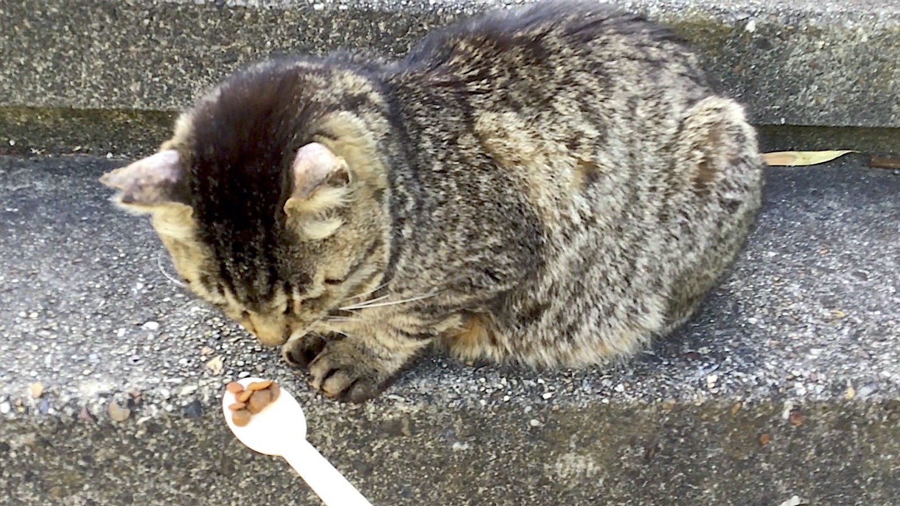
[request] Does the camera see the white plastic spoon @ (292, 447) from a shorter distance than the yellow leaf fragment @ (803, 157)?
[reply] yes
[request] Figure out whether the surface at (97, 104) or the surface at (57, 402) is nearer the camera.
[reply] the surface at (57, 402)
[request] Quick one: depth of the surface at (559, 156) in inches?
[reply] about 21.4 inches
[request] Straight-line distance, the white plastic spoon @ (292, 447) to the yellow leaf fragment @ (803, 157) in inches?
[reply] about 15.0 inches
